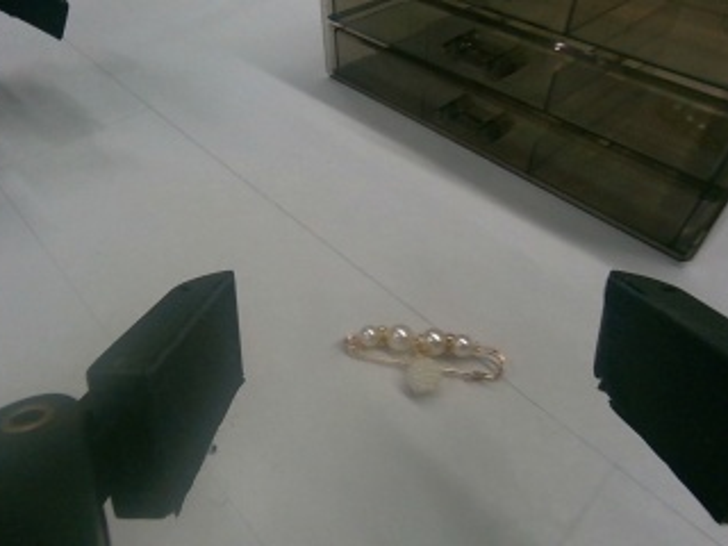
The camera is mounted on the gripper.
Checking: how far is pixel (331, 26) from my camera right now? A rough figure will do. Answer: Approx. 29 centimeters
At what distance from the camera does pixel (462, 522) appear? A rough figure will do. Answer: Approx. 14 centimeters
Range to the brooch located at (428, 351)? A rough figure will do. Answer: Approx. 17 centimeters
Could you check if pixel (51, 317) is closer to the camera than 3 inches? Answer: No
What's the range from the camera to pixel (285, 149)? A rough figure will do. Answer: Approx. 27 centimeters
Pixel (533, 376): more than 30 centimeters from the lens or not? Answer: No
